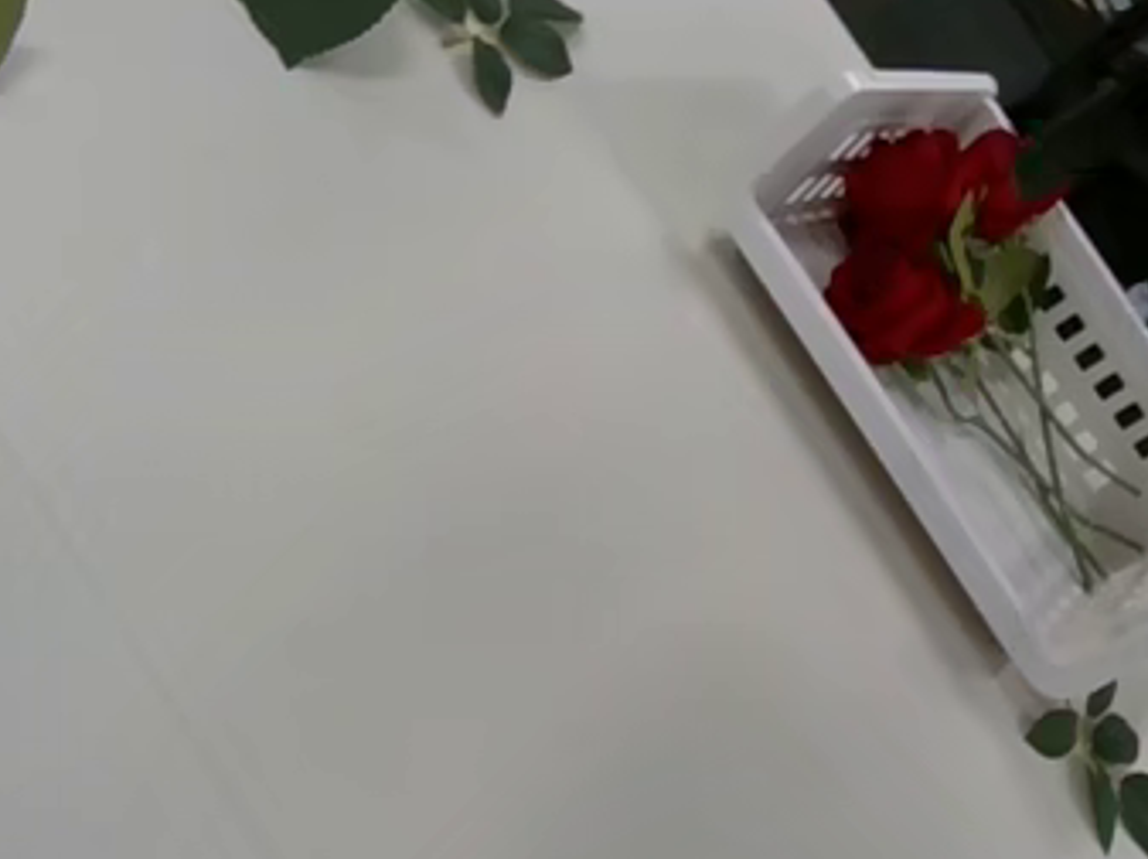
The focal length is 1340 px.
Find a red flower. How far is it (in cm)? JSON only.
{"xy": [887, 308], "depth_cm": 77.8}
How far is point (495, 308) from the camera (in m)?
0.611
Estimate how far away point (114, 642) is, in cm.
40.0
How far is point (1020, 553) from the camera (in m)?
0.848
